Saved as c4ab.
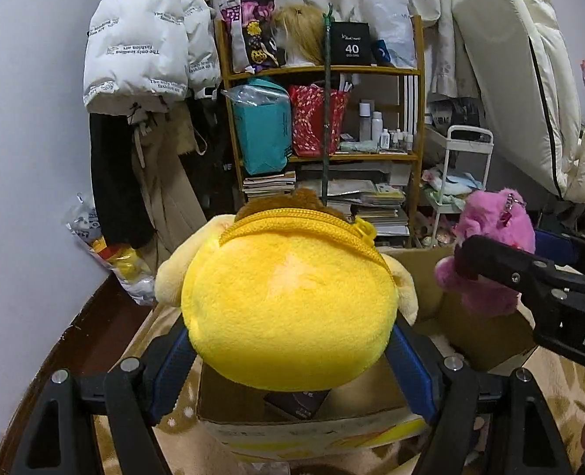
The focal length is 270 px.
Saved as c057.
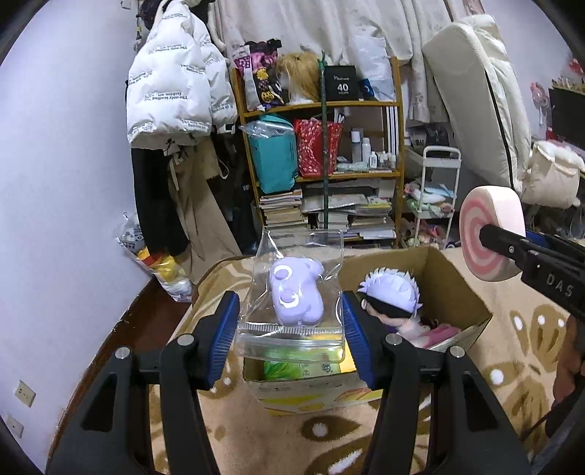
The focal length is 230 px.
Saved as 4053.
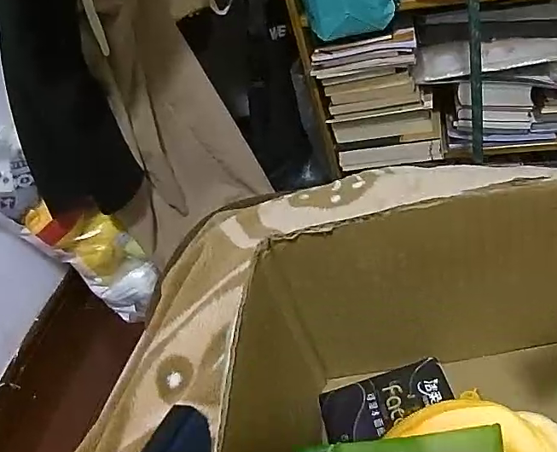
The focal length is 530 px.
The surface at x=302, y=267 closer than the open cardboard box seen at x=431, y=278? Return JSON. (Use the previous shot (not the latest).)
{"estimate": true}
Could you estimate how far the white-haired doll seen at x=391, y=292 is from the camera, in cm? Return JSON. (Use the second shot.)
{"estimate_cm": 24.4}
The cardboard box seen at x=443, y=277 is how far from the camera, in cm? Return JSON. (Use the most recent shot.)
{"estimate_cm": 23.2}
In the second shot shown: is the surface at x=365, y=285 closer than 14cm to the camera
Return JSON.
{"estimate": false}
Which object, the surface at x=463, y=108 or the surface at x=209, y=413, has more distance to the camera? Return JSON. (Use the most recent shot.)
{"estimate": "surface at x=463, y=108"}
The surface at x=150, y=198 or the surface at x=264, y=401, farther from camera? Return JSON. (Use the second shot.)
{"estimate": "surface at x=150, y=198"}
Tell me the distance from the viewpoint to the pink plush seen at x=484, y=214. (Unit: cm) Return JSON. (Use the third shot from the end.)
{"estimate_cm": 11.3}
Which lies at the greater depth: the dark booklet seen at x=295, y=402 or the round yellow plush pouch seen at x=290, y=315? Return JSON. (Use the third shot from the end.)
{"estimate": "dark booklet"}
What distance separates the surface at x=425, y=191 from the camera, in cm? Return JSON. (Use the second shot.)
{"estimate_cm": 84.2}
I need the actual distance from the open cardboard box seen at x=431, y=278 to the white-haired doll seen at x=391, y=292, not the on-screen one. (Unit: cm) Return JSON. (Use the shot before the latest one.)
{"estimate_cm": 7.9}
